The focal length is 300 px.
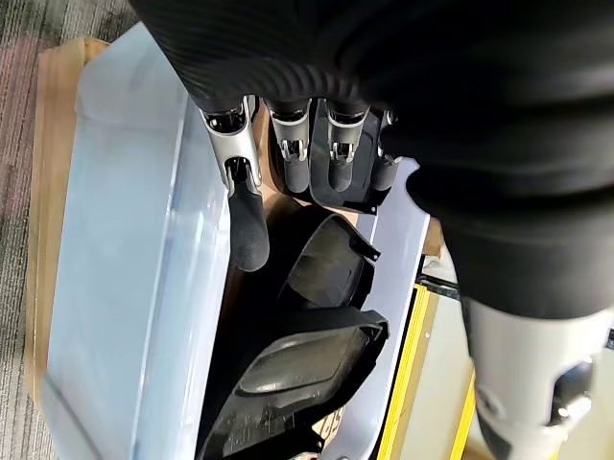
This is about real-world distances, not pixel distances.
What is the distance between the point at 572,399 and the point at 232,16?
10.7 cm

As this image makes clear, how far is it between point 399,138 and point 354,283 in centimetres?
35.4

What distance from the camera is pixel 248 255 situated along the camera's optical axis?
0.401 ft

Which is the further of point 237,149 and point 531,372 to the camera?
point 237,149

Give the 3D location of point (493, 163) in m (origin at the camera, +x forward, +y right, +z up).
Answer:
(0.049, 0.029, 0.014)

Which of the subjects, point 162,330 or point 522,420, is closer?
point 522,420

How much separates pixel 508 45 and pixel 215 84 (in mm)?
75

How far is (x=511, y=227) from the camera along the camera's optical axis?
0.166ft

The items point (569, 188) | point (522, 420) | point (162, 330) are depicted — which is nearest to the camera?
point (569, 188)

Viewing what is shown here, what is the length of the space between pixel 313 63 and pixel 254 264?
0.078 m

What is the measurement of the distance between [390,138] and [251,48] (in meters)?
0.038

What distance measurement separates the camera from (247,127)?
0.365 ft

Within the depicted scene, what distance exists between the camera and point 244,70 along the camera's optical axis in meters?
0.079

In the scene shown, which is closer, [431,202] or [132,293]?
[431,202]

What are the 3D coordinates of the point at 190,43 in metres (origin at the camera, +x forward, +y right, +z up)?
(0.072, -0.030, 0.049)

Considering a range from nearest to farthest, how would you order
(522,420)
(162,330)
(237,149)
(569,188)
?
(569,188)
(522,420)
(237,149)
(162,330)

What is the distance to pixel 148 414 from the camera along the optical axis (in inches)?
6.58

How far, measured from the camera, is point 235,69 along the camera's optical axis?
3.10 inches

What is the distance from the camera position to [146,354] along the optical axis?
0.564ft

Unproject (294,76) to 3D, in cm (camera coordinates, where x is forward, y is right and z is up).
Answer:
(7.8, -0.5, 4.4)

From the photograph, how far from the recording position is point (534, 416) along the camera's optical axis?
0.221ft

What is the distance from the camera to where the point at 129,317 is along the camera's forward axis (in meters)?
0.194

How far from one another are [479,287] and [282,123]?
117mm
